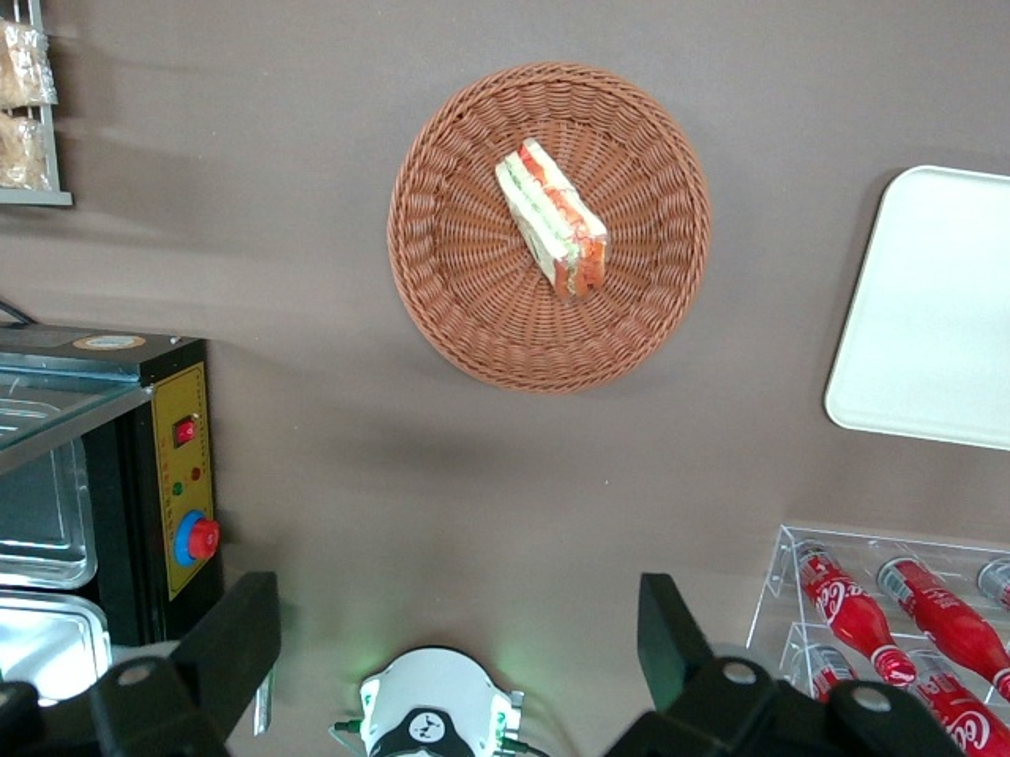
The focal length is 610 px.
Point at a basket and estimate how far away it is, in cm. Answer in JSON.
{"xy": [475, 290], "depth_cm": 61.3}
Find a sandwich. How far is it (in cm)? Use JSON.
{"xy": [562, 232], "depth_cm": 48.6}
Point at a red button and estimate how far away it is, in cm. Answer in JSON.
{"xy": [205, 535], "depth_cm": 64.3}
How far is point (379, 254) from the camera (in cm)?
62.1
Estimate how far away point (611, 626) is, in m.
0.74
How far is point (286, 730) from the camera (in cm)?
79.9
